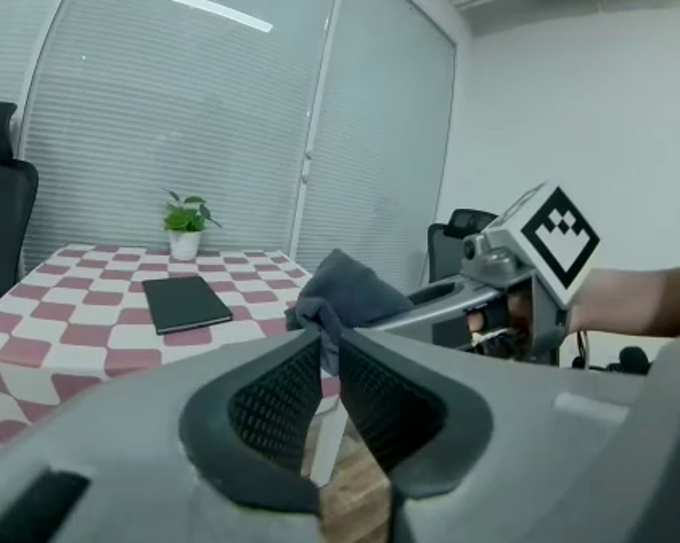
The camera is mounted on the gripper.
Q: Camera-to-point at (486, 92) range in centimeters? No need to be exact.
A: 126 centimetres
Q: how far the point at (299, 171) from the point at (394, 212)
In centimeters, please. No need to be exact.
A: 65 centimetres
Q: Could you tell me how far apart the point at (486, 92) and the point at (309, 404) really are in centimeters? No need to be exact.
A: 203 centimetres
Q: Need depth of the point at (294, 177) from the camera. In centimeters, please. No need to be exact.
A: 95 centimetres
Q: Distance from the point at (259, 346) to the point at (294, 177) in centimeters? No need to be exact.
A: 97 centimetres
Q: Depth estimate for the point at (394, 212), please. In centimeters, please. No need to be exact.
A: 137 centimetres
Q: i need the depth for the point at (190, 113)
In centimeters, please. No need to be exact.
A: 64 centimetres
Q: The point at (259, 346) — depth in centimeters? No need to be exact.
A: 9 centimetres
